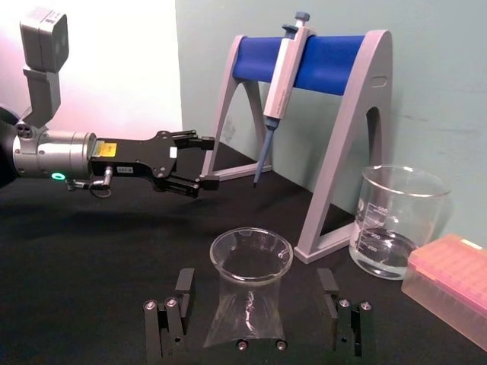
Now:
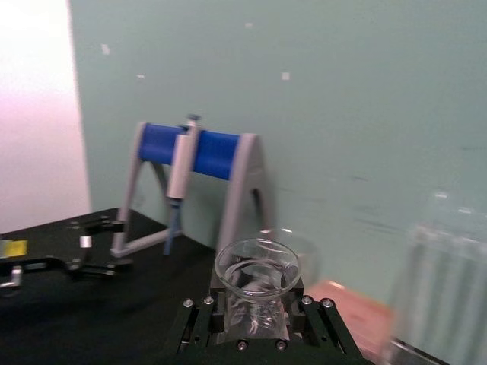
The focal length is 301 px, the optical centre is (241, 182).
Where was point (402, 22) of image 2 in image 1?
out of view
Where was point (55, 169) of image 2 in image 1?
[153, 98]
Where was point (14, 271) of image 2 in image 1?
[106, 172]
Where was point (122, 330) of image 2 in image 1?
[204, 251]
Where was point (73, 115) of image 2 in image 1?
[170, 43]
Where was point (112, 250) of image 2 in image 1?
[198, 175]
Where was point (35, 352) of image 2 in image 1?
[124, 254]
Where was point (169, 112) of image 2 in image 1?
[269, 28]
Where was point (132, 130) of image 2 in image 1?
[227, 54]
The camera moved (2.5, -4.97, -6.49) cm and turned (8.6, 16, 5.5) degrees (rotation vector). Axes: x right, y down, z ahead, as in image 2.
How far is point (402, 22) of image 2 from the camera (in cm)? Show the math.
Match in image 1: out of view, so can't triangulate
Depth by eye ≈ 35.0 cm
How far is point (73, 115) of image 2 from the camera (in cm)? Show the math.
Match in image 1: (170, 43)
Lens distortion: small
Without the rotation = (170, 43) rotated by (-8.6, -16, -5.5) degrees = (67, 94)
Disparity in y = 94 - 115 = -21 px
Pixels from centre = 94 - 182 = -88 px
Depth = (focal length · move down - pixels from centre · move ahead) / disparity = (301 · (-4.97) - (-88) · (-6.49)) / (-21) = (-1495.97 - 571.12) / (-21) = -2067.09 / (-21) = 98.4 cm
